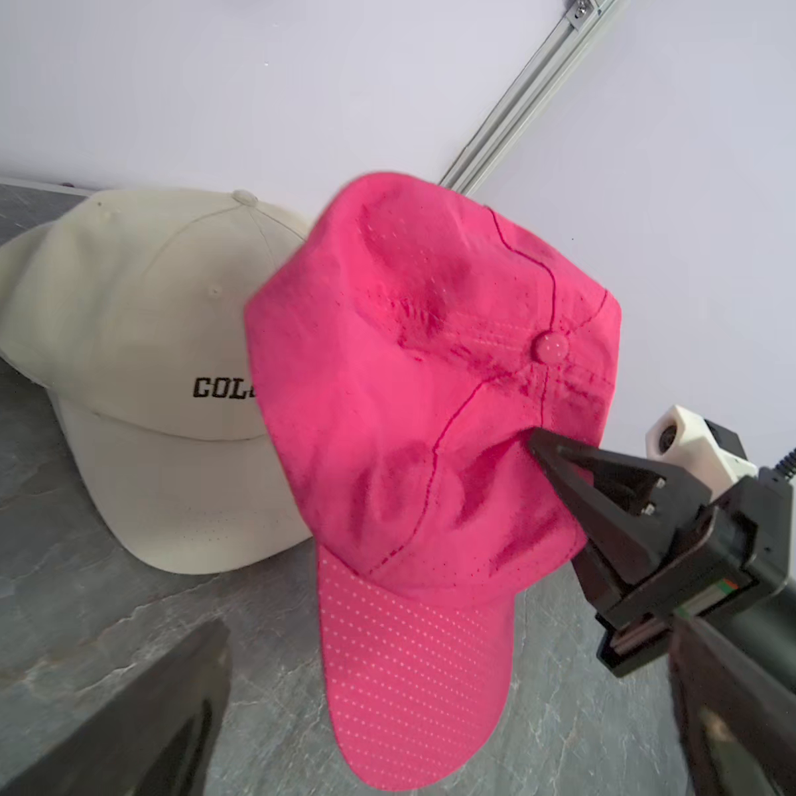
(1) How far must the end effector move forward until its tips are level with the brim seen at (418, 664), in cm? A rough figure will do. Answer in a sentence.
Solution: Along where the gripper points, the separation between its tips and the brim seen at (418, 664) is 6 cm.
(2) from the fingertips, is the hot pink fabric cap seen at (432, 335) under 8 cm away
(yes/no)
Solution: no
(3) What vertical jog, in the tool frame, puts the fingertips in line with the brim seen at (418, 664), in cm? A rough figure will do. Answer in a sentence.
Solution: For the arm to point straight at the brim seen at (418, 664), its up/down shift in the tool frame is 9 cm down.
